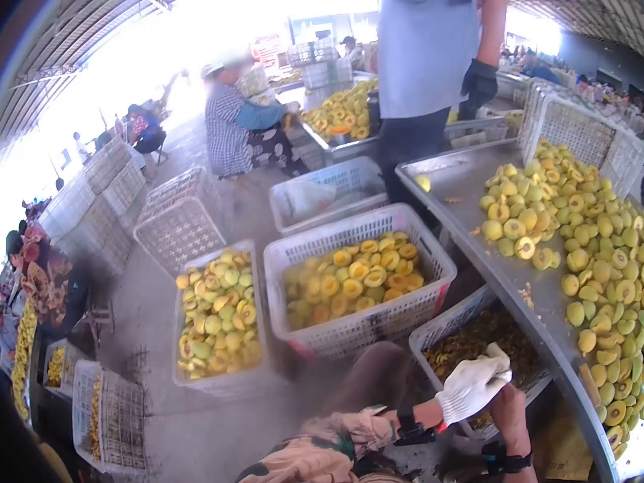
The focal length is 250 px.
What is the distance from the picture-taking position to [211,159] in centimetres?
121.1

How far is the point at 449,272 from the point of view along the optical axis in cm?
60.9

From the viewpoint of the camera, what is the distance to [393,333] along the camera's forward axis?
76.2 cm

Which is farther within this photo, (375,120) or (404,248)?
(375,120)

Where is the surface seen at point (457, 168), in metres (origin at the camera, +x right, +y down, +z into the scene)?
(0.458, -0.251, 0.730)

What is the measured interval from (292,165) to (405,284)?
3.134 feet

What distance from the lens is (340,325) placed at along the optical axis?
0.625m

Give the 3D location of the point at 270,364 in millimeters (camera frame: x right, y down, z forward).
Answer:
(-160, 363, 661)

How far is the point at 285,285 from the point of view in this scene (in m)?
0.846

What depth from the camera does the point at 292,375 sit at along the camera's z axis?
0.736 m

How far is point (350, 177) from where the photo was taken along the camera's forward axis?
1.189m

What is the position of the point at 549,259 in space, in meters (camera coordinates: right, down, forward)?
(0.539, 0.046, 0.404)

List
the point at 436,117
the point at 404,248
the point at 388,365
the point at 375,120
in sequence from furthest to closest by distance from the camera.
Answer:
the point at 375,120, the point at 404,248, the point at 436,117, the point at 388,365

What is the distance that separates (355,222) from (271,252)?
0.293 metres

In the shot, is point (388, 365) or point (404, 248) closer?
point (388, 365)

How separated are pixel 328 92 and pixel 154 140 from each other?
2.061 meters

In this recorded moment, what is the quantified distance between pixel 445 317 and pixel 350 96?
3.573 ft

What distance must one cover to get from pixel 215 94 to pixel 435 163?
108.9 cm

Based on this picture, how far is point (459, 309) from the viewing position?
1.855 feet

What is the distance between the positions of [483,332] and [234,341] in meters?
0.794

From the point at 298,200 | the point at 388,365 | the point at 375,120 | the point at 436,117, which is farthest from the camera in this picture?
the point at 298,200

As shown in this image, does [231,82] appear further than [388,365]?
Yes

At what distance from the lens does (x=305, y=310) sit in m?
0.759
